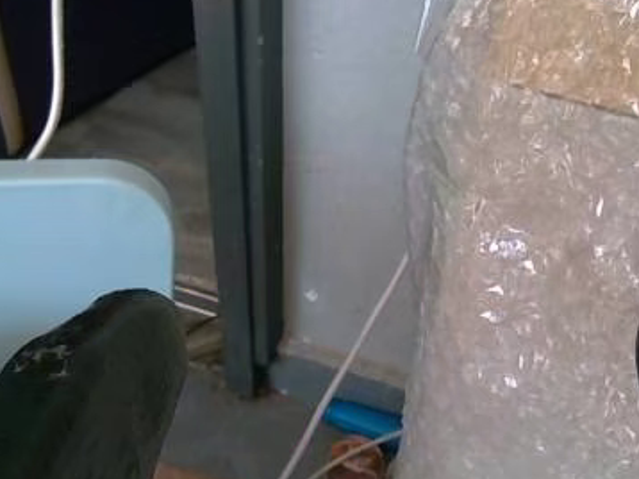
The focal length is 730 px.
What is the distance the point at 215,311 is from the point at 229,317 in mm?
173

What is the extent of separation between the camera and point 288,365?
3.283ft

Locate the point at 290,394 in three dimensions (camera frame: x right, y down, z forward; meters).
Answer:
(-0.043, 0.224, 1.033)

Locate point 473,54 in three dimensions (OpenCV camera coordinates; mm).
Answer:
(42, -50, 195)

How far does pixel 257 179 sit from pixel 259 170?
12mm

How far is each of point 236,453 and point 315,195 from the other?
1.228 ft

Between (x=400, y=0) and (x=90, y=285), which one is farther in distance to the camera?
(x=400, y=0)

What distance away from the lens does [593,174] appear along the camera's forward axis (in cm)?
18.0

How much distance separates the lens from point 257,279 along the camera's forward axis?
0.937 m

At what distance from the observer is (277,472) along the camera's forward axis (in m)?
0.966

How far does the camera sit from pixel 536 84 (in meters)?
0.182

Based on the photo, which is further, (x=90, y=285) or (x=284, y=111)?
(x=284, y=111)

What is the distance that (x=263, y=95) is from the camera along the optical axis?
0.831 meters

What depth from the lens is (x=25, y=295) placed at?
413 mm

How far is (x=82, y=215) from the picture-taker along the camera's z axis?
0.398m

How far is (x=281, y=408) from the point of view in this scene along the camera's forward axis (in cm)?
104.2

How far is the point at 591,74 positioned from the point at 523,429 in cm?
10.8

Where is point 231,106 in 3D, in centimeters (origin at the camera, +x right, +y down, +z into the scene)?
(-10.0, -15.1, 83.9)

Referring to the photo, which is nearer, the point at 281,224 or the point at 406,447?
the point at 406,447

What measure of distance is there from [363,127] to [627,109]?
0.695 metres

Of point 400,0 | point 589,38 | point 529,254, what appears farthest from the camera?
point 400,0

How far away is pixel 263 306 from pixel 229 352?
0.338 feet

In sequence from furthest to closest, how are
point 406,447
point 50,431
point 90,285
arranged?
point 90,285, point 406,447, point 50,431
